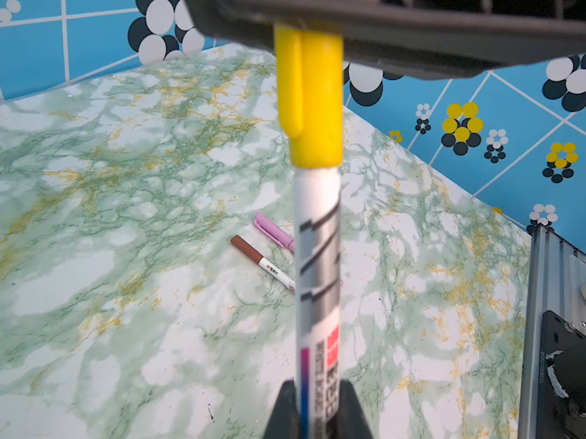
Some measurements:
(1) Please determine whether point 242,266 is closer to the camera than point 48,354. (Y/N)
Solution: N
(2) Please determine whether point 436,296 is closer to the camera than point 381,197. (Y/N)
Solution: Y
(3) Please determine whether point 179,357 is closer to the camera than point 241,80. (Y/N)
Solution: Y
